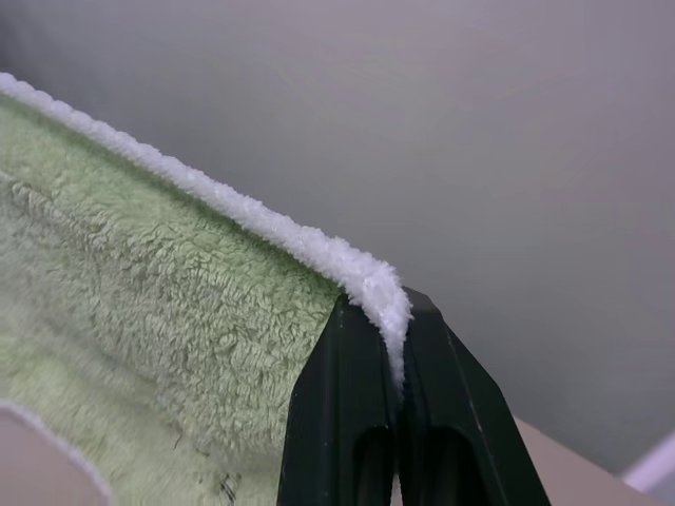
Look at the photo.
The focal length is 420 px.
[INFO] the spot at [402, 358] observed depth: 7.2 centimeters.
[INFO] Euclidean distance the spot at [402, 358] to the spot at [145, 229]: 6.9 centimeters.
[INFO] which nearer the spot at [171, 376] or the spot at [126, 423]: The spot at [171, 376].
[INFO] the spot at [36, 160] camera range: 10.8 centimeters.
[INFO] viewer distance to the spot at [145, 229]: 10.2 centimeters.
